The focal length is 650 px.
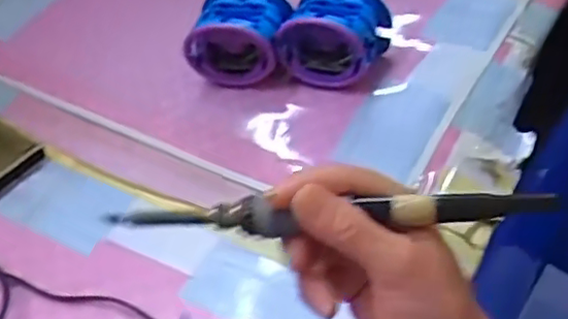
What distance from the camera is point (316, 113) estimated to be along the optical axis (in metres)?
0.590

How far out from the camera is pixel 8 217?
52.4 cm

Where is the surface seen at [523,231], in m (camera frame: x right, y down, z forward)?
(0.315, 0.095, 0.854)

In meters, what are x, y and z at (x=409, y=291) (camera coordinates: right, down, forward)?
(0.056, 0.059, 0.291)

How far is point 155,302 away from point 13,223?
0.147 metres

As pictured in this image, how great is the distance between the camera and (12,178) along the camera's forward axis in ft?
1.888

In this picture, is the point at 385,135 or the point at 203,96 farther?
the point at 203,96

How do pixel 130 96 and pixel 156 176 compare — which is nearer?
pixel 156 176

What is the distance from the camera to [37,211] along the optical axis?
1.728 feet

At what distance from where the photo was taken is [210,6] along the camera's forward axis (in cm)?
60.5

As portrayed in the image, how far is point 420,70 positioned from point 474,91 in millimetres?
53

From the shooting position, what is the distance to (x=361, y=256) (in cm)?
29.2

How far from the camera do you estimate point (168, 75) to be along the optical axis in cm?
63.9

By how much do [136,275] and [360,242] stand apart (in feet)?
0.765

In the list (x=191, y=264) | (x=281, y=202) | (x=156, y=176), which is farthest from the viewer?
(x=156, y=176)

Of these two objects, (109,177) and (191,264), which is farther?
(109,177)

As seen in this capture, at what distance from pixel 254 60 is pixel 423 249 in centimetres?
32.5

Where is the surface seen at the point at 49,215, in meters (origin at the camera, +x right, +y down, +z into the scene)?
(-0.187, 0.044, 0.523)

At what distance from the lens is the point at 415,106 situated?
22.80 inches

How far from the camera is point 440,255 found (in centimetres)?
30.2

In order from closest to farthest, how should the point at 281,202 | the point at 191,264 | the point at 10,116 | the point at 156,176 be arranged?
the point at 281,202, the point at 191,264, the point at 156,176, the point at 10,116

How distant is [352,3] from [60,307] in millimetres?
353

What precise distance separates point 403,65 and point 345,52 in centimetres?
7.8
